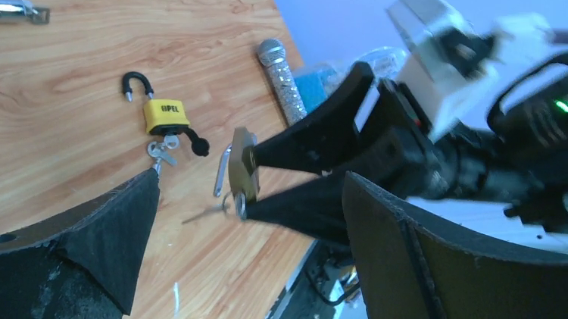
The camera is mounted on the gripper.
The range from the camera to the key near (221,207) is 0.430m.
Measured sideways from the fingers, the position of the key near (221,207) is 0.040m to the left.
